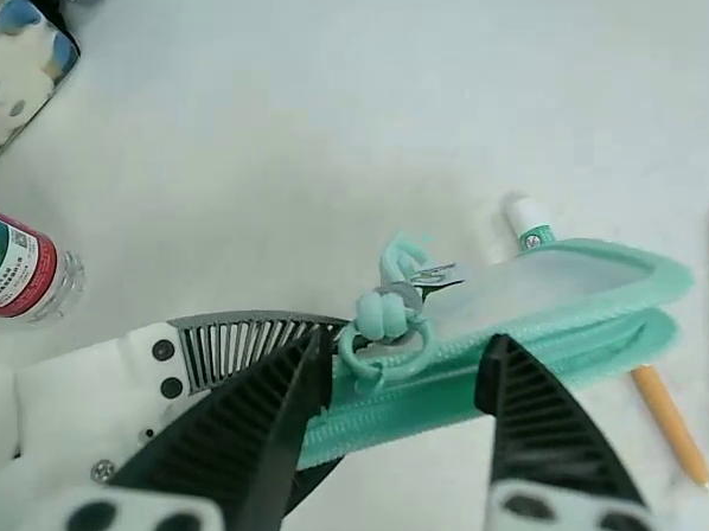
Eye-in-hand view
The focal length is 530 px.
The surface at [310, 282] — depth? 370 mm or so.
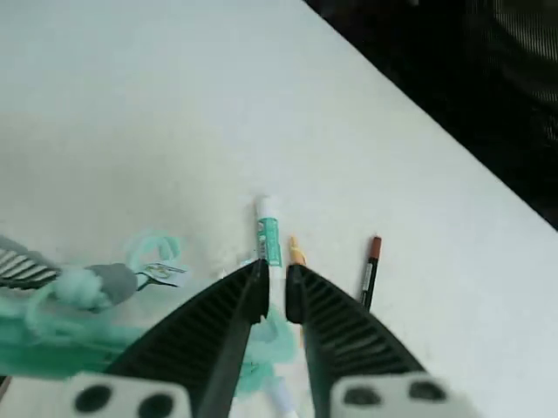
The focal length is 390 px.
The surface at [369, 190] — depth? 439 mm or so.
